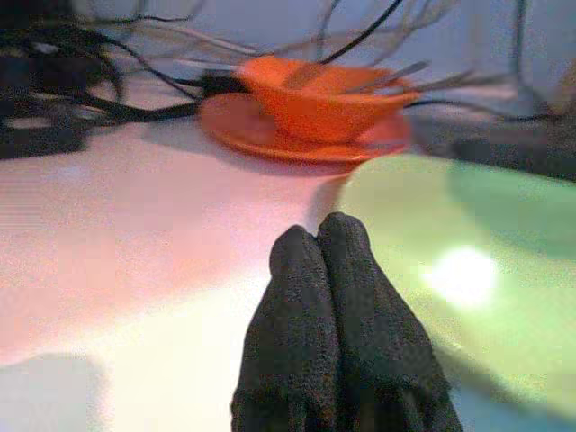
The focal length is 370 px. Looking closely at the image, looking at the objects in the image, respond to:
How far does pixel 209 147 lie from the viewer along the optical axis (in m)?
0.337

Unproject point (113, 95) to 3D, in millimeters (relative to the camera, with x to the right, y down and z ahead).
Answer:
(-180, -123, 367)

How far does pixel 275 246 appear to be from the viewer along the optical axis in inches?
3.76

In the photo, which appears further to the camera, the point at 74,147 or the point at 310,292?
the point at 74,147

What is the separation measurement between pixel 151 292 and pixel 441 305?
0.146m

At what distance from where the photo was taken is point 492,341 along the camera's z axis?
164 millimetres

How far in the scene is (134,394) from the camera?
14.0cm

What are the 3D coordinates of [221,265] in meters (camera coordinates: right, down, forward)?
(-0.039, 0.027, 0.206)

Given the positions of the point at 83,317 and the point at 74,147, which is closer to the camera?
the point at 83,317

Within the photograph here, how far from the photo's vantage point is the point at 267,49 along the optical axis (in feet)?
1.615

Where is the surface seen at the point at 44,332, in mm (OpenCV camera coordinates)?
(-108, 50, 158)

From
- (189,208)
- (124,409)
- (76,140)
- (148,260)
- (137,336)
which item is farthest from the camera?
(76,140)

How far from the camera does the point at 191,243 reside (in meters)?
0.219

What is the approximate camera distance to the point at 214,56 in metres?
0.488

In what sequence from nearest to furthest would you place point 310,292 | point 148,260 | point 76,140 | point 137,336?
point 310,292
point 137,336
point 148,260
point 76,140

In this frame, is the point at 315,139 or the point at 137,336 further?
the point at 315,139

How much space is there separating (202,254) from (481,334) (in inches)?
5.90

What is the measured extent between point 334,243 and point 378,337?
2.8 cm

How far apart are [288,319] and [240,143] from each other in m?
0.273

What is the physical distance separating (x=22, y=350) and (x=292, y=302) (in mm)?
145

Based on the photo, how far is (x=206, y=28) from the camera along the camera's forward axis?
1.585 feet

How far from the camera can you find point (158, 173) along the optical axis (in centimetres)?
29.0

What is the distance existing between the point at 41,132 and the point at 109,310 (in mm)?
190
